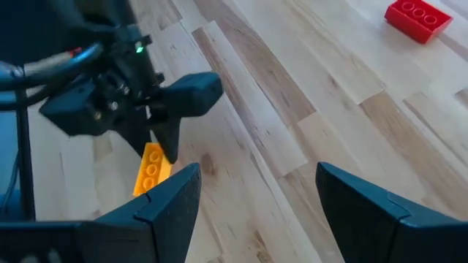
Operator: In a horizontally flipped copy of this photo, which side would the red block seen at (420,20) be on compared with the orange studded block seen at (155,166), left or right?
Robot: left
Operator: Which way should a wrist camera swing, right or left, to re-center its view from the orange studded block seen at (155,166) to the red block seen at (420,20)?
Robot: right
